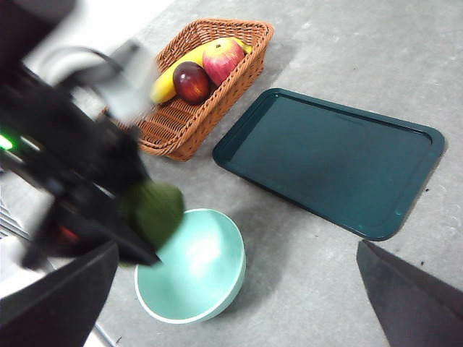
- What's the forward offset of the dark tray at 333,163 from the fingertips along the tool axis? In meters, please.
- 0.284 m along the approach axis.
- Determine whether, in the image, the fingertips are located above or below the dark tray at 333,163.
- In the image, the fingertips are below the dark tray at 333,163.
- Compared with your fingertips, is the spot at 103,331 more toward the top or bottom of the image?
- The spot at 103,331 is nearer the bottom of the image than the fingertips.
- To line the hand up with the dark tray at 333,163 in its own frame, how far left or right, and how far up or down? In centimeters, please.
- You'd move 12.1 cm to the right and 6.6 cm down.
